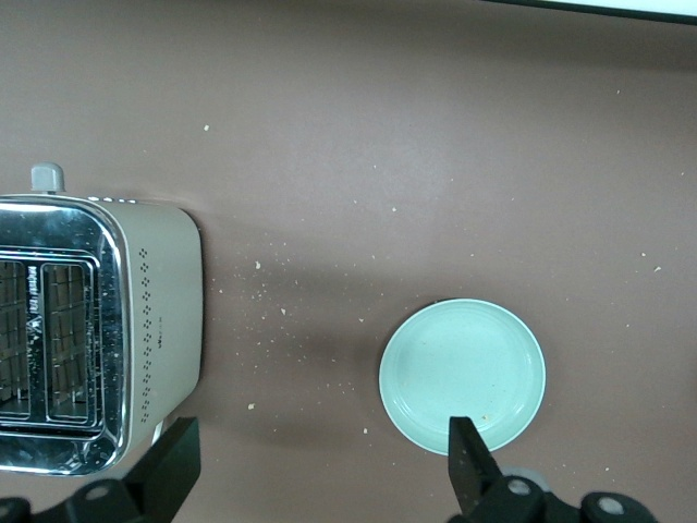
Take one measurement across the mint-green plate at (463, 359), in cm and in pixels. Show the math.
True size ≈ 20.0 cm
Opposite edges: (379, 382), (545, 368)
Size in pixels = sqrt((545 - 379)^2 + (382 - 368)^2) = 167 px
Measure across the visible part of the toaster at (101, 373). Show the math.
True size ≈ 24.0 cm
Opposite edges: (101, 198), (101, 470)
Size in pixels = 470 - 198 = 272 px
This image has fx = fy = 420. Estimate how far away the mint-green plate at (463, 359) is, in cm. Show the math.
Distance = focal length * true size / size in pixels = 420 * 20.0 / 167 = 50.3 cm
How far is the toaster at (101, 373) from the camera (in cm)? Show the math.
Distance = focal length * true size / size in pixels = 420 * 24.0 / 272 = 37.1 cm
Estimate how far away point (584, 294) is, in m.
0.511
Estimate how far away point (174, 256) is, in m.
0.441
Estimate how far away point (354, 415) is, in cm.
54.3
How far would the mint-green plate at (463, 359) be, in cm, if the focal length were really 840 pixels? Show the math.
Distance = focal length * true size / size in pixels = 840 * 20.0 / 167 = 100.6 cm
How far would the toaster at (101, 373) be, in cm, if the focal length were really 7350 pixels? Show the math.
Distance = focal length * true size / size in pixels = 7350 * 24.0 / 272 = 648.5 cm
